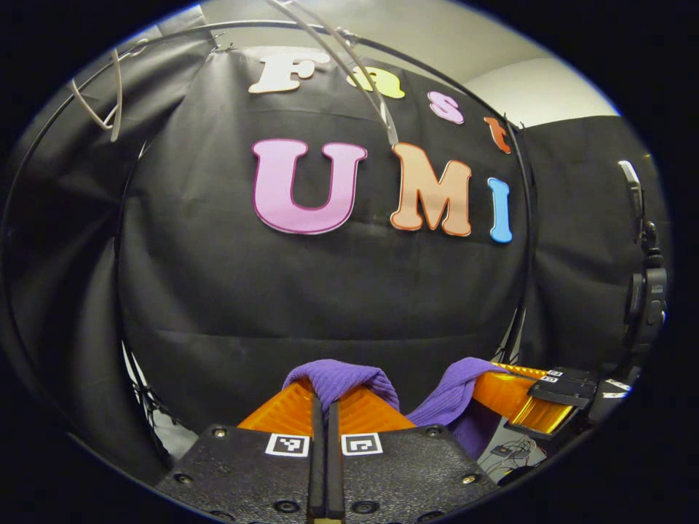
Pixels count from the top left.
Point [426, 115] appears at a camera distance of 656 millimetres.
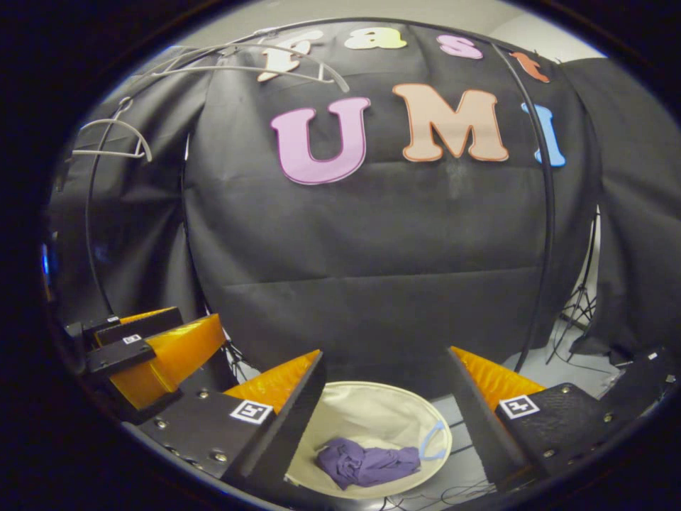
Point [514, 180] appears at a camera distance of 492 millimetres.
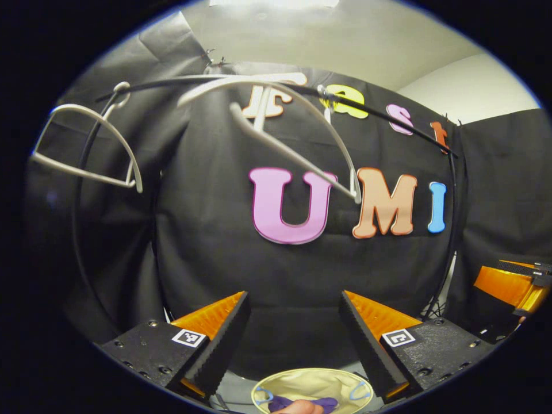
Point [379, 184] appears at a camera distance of 581 millimetres.
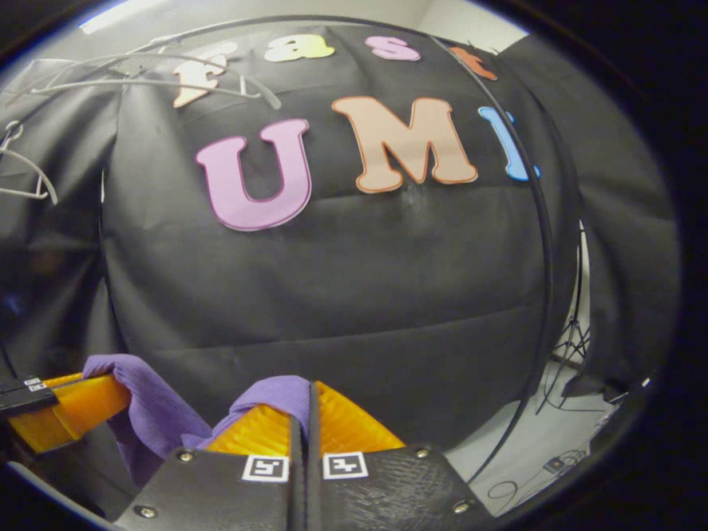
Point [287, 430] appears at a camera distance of 82 millimetres.
